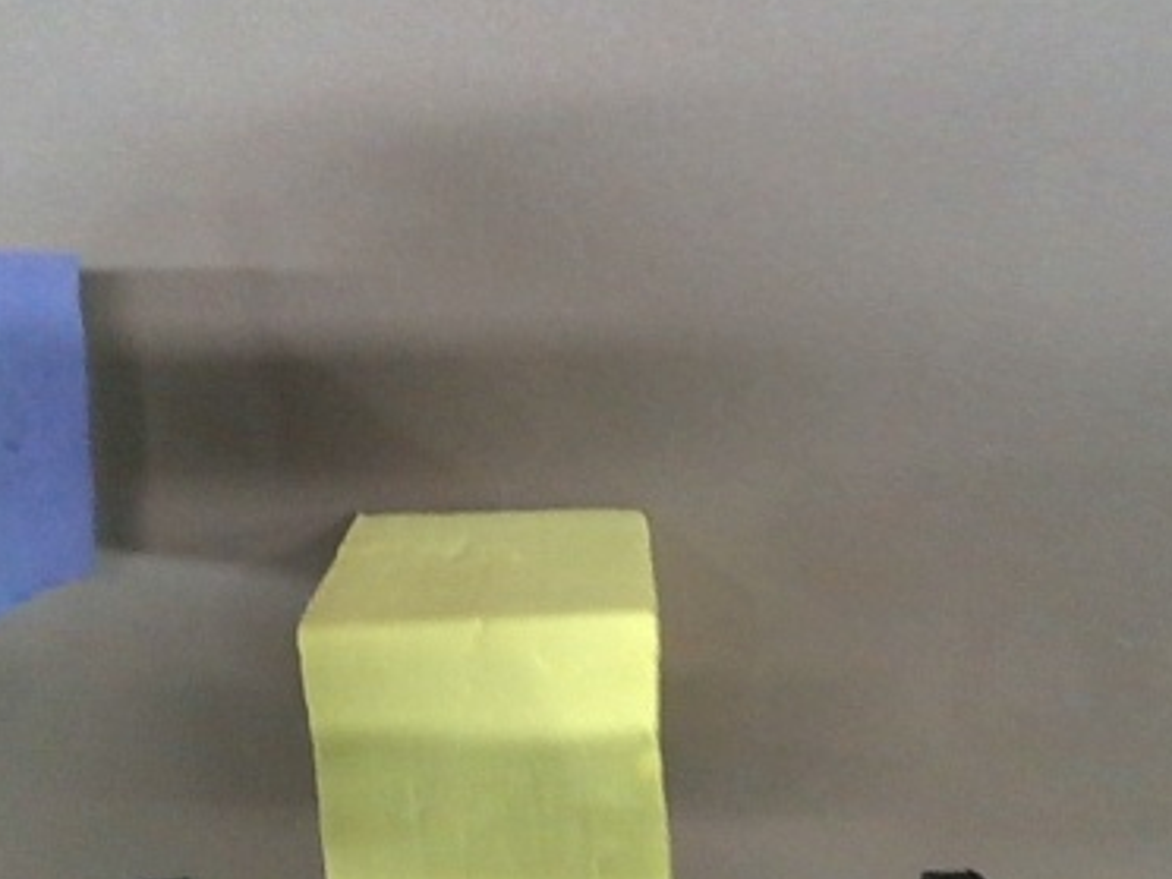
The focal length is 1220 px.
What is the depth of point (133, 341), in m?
0.271
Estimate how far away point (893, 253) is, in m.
0.243
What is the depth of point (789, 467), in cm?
26.0
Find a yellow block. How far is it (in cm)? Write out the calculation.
Position in the image: (480, 647)
Endpoints: (313, 721), (656, 704)
Size in the image = sqrt((656 - 313)^2 + (721 - 704)^2) = 343 px
Real size: about 5.4 cm
Distance from the camera = focal length * real size / size in the image = 1220 * 5.4 / 343 = 19.2 cm
